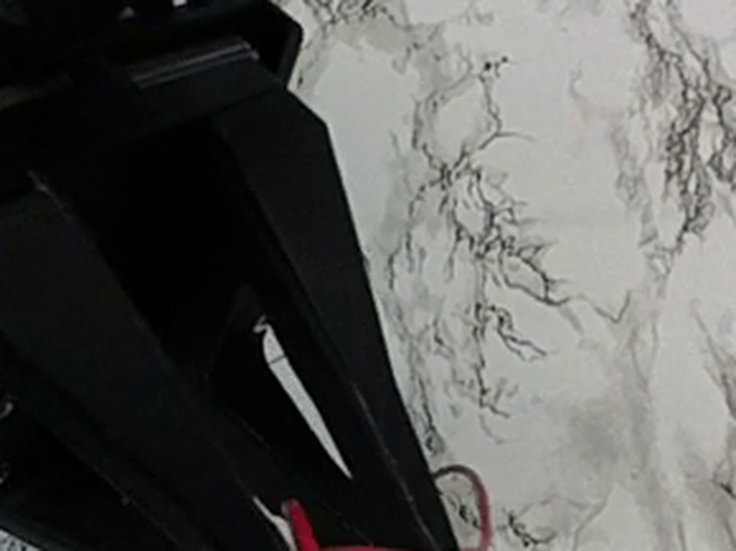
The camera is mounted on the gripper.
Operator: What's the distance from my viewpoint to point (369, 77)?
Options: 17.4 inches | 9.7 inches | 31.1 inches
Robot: 17.4 inches
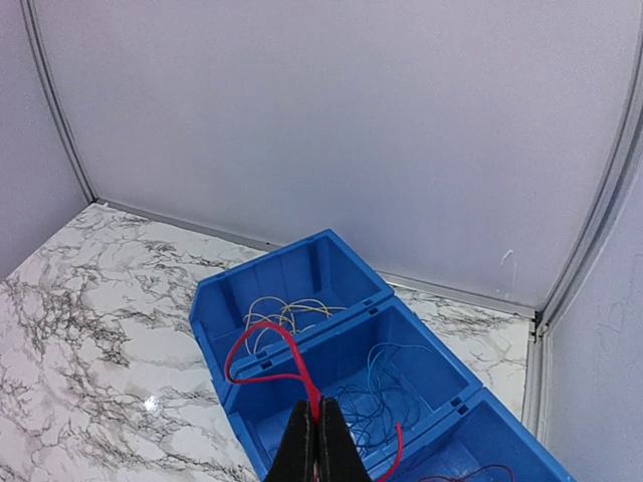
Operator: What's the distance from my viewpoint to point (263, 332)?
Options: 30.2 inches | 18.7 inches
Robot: 18.7 inches
